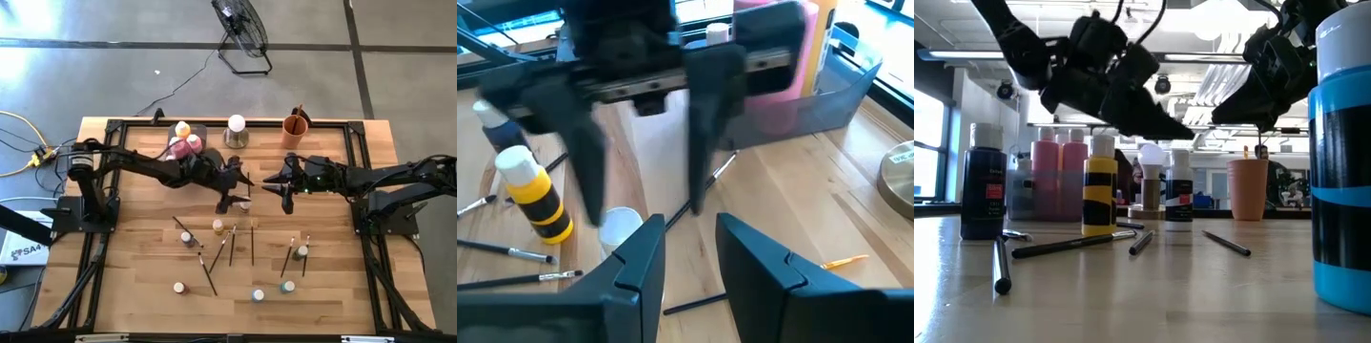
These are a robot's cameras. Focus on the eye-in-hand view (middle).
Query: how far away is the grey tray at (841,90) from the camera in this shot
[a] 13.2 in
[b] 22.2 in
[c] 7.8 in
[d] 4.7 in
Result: a
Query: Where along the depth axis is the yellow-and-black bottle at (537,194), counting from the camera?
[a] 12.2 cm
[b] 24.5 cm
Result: b
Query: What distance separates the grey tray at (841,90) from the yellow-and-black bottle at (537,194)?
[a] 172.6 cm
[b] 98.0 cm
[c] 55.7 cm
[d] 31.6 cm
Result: d
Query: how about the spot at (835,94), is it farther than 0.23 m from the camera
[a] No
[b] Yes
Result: b
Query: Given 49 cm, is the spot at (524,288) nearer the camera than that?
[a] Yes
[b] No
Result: a
